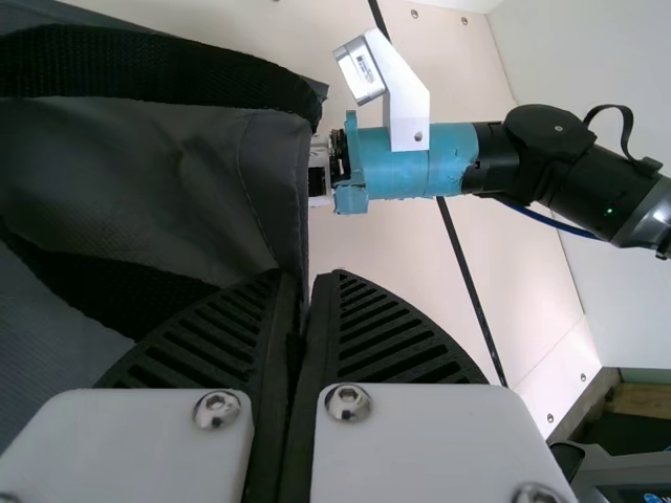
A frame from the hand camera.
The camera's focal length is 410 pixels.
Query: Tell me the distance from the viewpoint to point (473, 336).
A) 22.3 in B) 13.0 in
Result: A)
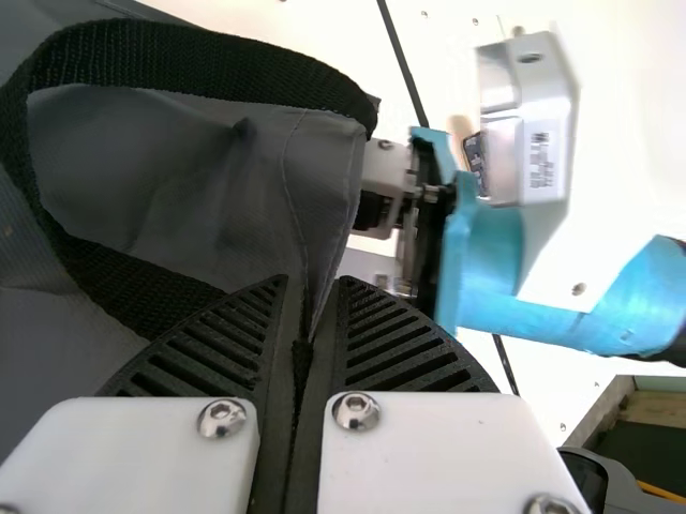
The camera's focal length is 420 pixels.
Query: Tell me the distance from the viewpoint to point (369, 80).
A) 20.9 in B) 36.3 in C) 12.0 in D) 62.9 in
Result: A)
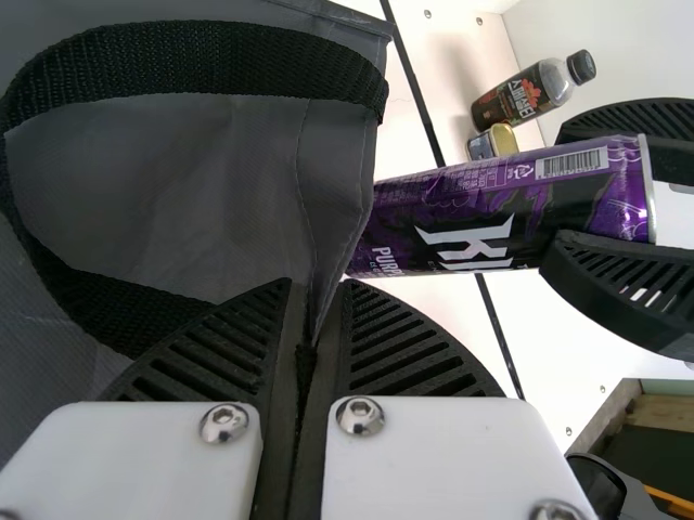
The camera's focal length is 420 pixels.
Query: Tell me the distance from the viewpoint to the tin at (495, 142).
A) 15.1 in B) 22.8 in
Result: B)
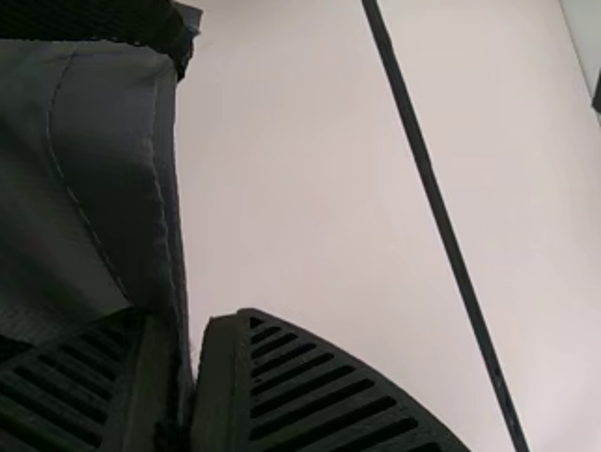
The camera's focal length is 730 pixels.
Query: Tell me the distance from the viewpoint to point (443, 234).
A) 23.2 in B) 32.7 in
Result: A)
